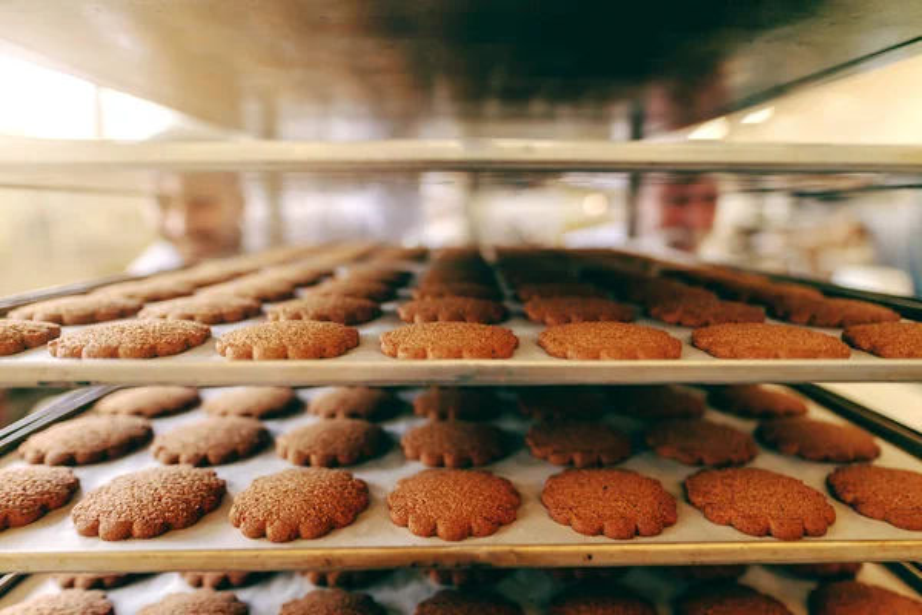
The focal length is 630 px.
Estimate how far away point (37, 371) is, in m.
0.263
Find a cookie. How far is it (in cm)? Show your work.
Location: (131, 340)
Opposite edges: (48, 346), (209, 332)
Size in pixels = sqrt((209 - 48)^2 + (346 - 332)^2) = 162 px
Physical size ≈ 7.4 cm
Distance = focal length * physical size / size in pixels = 630 * 7.4 / 162 = 28.8 cm
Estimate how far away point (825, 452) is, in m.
0.386
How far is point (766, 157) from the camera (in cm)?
26.7
